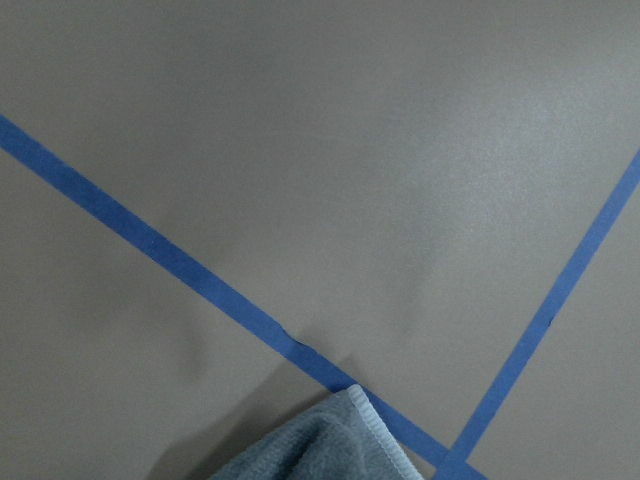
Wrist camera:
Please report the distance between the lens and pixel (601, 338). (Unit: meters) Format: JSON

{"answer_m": 0.230}

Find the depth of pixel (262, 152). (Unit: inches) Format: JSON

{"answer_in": 7.7}

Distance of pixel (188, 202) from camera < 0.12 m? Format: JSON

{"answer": false}

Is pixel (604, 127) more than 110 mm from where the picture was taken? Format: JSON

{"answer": true}

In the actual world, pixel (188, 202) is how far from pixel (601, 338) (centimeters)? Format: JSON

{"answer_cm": 20.8}

